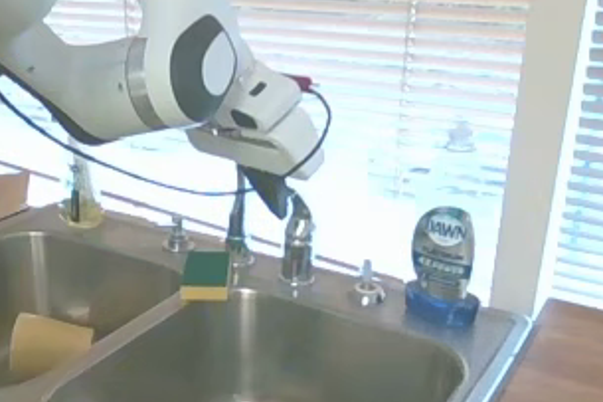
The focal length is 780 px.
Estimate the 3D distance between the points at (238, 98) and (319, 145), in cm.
10.0
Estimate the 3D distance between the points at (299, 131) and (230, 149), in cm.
11.8
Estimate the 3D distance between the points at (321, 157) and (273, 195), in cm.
10.8
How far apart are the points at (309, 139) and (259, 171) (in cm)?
10.4
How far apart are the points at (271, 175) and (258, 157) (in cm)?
4.3
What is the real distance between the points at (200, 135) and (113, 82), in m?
0.224
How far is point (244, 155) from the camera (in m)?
0.889
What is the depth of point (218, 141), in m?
0.909
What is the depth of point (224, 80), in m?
0.733
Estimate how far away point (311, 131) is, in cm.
81.5
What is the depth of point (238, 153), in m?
0.895
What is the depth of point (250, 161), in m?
0.889
